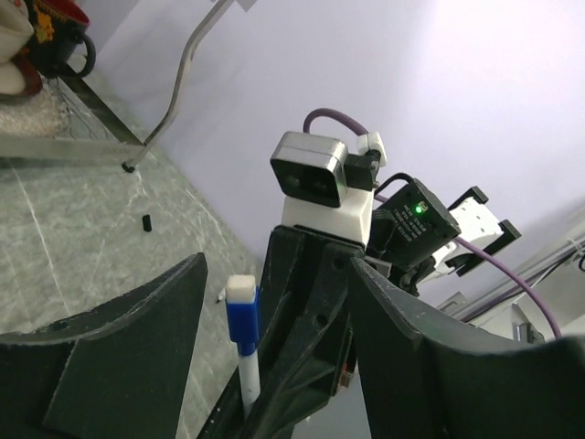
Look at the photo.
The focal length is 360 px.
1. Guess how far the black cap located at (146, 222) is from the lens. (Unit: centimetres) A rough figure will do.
about 59 cm
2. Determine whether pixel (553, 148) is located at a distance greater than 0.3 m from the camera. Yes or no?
yes
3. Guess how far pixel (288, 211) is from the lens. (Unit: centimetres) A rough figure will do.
about 24 cm
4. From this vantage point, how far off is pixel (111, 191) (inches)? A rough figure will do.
about 23 in
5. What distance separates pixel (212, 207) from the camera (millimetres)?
about 872 mm
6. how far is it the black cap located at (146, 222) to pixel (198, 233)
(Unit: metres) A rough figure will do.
about 0.13 m
